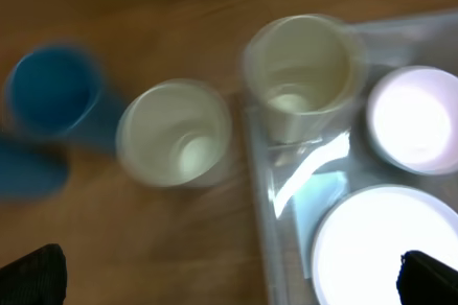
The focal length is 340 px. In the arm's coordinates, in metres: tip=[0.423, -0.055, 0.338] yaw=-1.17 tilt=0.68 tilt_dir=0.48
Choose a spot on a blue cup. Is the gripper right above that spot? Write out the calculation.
Blue cup: at (65, 108)
Spot straight below the gripper: (251, 229)
Error right in the picture ≈ -0.219 m
Error up in the picture ≈ 0.137 m
Picture right, in the arm's axes = (cos(yaw), sin(yaw)) = (cos(-1.17), sin(-1.17)) = (0.390, -0.921)
Picture up, in the arm's axes = (-sin(yaw), cos(yaw)) = (0.921, 0.390)
Move = error right × picture right + error up × picture up = -0.219 × (0.390, -0.921) + 0.137 × (0.921, 0.390) = (0.041, 0.255) m
Target = tip + move = (0.423, -0.055) + (0.041, 0.255) = (0.464, 0.200) m
Length of the move = √(0.041² + 0.255²) = 0.258 m
Lined up (within 0.02 m)? 0.258 ≥ 0.02, so no
